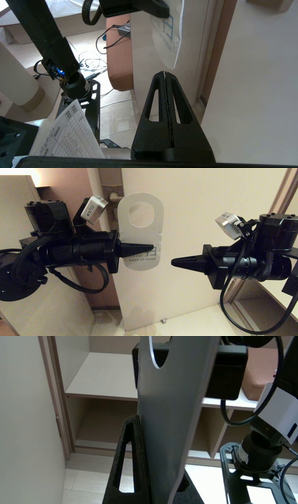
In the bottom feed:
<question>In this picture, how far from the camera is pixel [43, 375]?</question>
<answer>~84.1 cm</answer>
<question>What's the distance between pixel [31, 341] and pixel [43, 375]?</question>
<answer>~14.2 cm</answer>
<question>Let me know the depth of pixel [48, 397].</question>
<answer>~89.8 cm</answer>
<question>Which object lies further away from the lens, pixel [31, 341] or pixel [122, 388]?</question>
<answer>pixel [122, 388]</answer>
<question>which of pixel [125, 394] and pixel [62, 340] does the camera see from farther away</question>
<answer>pixel [125, 394]</answer>
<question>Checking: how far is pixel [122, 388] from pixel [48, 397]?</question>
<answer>~37.2 cm</answer>
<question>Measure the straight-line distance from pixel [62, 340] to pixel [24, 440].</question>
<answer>~52.3 cm</answer>
